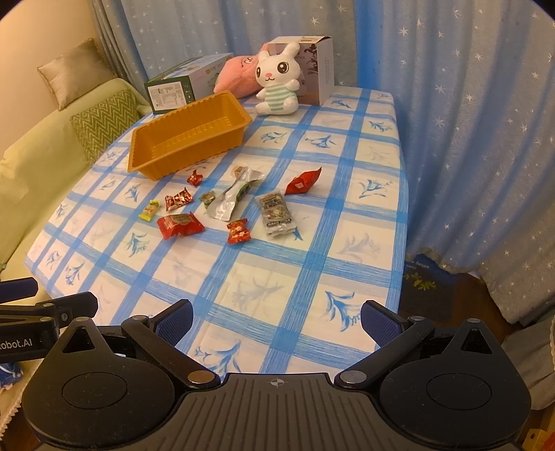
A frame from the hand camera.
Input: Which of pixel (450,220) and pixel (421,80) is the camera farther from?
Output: Pixel (450,220).
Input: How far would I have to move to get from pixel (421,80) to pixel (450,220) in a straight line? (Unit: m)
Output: 0.539 metres.
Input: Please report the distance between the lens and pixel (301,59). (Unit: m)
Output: 0.535 metres.
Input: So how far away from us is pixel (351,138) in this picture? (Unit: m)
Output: 0.510 metres.
